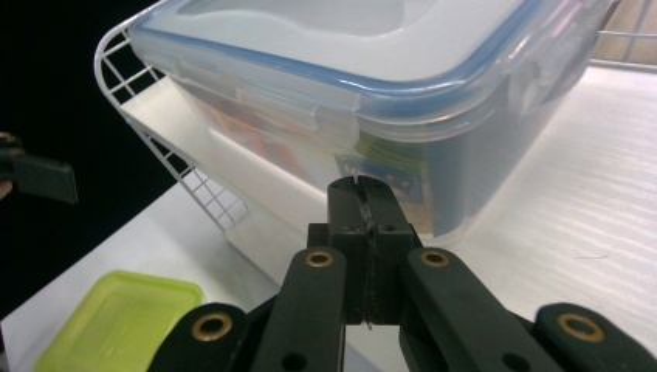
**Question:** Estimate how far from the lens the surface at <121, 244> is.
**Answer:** 48.0cm

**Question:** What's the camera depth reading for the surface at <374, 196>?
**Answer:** 9.5cm

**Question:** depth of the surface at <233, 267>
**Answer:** 39.4cm

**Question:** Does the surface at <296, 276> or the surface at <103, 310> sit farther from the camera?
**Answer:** the surface at <103, 310>

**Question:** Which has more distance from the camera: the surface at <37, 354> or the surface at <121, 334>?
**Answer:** the surface at <37, 354>

